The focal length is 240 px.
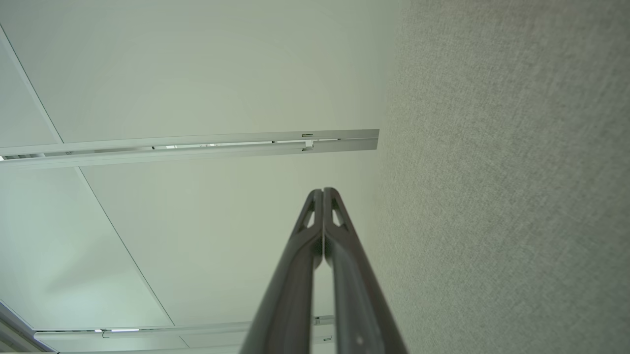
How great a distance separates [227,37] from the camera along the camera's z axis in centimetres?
63.6

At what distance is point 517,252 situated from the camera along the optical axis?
0.478 feet

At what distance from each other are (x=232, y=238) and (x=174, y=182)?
323 mm

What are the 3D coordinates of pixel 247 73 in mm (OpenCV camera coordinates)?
(-187, -296, 685)

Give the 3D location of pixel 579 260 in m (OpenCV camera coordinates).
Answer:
(0.128, 0.040, 0.111)

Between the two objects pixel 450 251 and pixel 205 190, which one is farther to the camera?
pixel 205 190

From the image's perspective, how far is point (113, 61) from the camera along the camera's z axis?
657 mm

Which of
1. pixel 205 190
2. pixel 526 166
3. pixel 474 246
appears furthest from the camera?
pixel 205 190

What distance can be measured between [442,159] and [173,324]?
65.82 inches

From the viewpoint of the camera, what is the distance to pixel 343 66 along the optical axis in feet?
2.237

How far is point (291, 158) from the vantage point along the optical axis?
83.4cm

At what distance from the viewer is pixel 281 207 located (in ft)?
3.098

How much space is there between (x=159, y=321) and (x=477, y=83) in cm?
169.1

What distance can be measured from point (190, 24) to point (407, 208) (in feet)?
2.275

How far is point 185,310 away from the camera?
127.6 centimetres

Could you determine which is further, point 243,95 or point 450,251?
point 243,95

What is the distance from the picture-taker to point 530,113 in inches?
5.16

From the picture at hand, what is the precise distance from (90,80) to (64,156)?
0.955ft

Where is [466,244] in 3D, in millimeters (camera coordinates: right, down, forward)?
(121, 53, 191)

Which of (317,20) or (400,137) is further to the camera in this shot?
(317,20)

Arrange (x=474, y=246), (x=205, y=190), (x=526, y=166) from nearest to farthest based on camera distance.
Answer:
(x=526, y=166), (x=474, y=246), (x=205, y=190)

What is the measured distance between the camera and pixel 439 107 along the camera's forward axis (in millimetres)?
219

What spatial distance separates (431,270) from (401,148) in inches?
5.77
